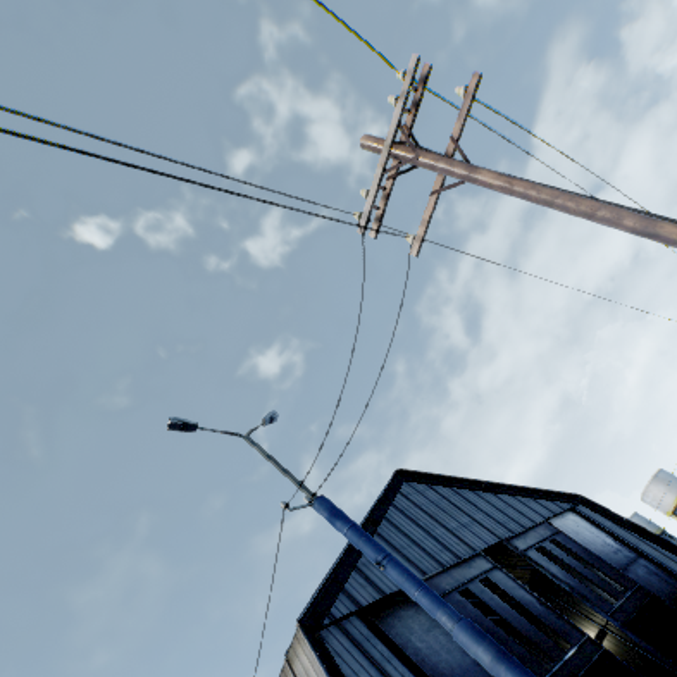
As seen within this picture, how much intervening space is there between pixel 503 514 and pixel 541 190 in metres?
24.6

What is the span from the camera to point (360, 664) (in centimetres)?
1541

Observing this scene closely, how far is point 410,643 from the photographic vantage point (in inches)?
685

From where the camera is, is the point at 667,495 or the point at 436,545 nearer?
the point at 436,545

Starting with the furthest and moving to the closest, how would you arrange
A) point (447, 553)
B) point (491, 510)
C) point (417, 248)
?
1. point (491, 510)
2. point (447, 553)
3. point (417, 248)

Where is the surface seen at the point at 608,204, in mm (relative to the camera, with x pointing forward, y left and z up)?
(5897, -2924, 1425)

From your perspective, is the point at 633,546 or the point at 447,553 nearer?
the point at 447,553

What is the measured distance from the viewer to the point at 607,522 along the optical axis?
99.2 feet

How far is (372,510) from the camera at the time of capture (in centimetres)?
2384

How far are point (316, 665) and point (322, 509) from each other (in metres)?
10.2

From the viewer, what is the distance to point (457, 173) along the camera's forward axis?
7204 millimetres

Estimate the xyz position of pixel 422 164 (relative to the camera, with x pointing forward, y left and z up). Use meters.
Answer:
(7.62, -1.16, 2.26)

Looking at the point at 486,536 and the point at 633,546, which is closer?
the point at 486,536

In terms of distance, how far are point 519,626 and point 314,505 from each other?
51.0 feet

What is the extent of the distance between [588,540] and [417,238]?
85.8ft

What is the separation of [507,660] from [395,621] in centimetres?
1429

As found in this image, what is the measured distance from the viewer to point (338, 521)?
7.37m

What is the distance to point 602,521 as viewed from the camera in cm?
3025

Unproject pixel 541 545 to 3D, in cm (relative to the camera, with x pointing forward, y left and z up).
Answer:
(2508, -999, -1013)

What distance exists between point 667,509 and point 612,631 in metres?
26.9

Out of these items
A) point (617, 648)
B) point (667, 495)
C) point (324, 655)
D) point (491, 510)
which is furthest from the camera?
point (667, 495)

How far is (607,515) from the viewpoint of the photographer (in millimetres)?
31208

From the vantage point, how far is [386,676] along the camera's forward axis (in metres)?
15.2
